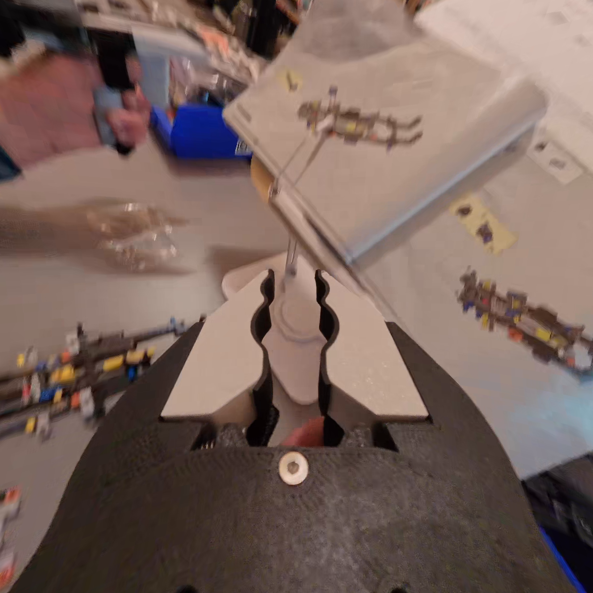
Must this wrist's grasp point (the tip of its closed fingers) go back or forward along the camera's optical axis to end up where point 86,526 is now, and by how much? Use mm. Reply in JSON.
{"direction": "back", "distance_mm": 108}

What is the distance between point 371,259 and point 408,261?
1.22 inches

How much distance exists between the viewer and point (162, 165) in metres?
0.45

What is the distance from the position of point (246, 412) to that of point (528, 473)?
281mm

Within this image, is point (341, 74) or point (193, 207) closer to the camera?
point (341, 74)

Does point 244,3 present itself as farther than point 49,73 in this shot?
Yes

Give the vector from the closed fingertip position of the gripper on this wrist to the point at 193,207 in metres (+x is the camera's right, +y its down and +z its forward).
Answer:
(-0.178, -0.139, 0.275)

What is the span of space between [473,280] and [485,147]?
106mm

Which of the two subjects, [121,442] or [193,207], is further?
[193,207]

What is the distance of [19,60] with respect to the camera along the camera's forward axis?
219mm

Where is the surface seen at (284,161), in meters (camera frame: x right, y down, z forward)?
(-0.012, -0.141, 0.260)

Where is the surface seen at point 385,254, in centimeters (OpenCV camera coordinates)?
(8.1, -3.8, 22.5)

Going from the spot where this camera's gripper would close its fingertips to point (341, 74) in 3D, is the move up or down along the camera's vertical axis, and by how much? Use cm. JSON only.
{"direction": "up", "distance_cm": 21.3}

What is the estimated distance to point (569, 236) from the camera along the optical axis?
190mm

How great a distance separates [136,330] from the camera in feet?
0.98

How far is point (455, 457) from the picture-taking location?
5.5 cm

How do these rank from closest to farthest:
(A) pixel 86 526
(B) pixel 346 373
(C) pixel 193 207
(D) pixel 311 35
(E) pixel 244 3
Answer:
1. (A) pixel 86 526
2. (B) pixel 346 373
3. (D) pixel 311 35
4. (C) pixel 193 207
5. (E) pixel 244 3

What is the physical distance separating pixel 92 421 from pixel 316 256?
10.74 inches

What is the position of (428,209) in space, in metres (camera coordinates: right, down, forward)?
(0.116, -0.077, 0.218)

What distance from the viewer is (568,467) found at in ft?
0.96

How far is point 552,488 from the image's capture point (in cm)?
30.8

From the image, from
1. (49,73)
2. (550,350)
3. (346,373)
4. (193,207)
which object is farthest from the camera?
(193,207)

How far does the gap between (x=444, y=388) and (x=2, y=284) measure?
414mm

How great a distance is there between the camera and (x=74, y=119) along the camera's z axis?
0.25m

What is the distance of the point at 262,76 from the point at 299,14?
231.9cm

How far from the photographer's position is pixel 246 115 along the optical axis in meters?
0.28

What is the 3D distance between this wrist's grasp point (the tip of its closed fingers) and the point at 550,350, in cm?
20.3
